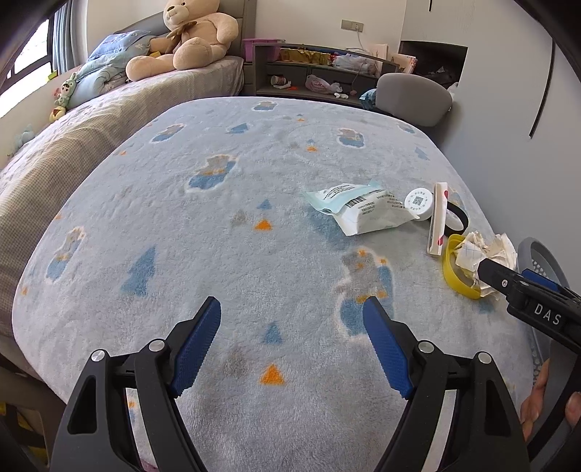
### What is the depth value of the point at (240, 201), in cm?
~22.8 centimetres

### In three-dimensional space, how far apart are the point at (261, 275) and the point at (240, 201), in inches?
~3.6 inches

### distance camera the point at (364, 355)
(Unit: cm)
~14.0 centimetres

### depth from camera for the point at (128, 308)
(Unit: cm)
~14.4 centimetres

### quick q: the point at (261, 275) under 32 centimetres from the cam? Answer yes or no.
yes

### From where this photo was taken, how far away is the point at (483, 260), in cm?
~13.2 centimetres

